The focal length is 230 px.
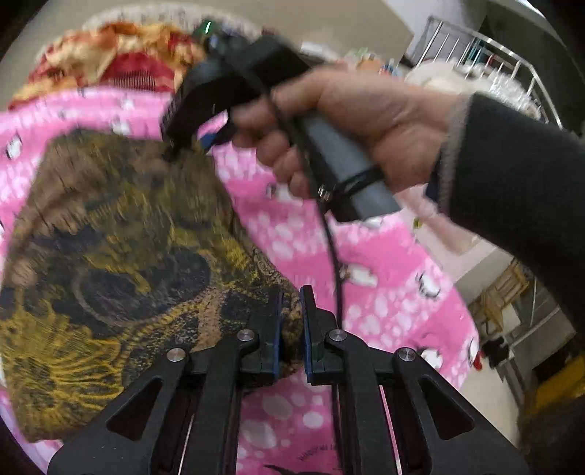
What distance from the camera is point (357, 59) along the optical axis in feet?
3.755

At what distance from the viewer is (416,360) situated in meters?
0.061

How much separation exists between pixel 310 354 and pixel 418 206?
1.829ft

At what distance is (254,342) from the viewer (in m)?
0.074

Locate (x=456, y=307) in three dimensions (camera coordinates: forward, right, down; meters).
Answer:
(0.280, 0.272, 0.113)

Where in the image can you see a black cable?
(333,248)

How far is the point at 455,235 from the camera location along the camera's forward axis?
0.439m

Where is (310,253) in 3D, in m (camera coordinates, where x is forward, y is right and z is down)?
(0.255, 0.024, 0.016)

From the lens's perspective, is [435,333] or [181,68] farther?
[181,68]

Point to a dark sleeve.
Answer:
(519, 189)

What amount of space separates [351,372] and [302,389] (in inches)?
4.03

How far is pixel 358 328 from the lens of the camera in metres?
0.202

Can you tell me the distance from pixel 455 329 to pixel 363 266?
189 mm

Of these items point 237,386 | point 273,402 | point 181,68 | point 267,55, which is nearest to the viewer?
point 237,386

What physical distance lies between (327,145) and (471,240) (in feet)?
1.634

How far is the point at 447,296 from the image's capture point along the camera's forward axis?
287 millimetres

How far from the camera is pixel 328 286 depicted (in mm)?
229

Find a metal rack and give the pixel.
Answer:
[493, 54]

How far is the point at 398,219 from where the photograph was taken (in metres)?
0.383
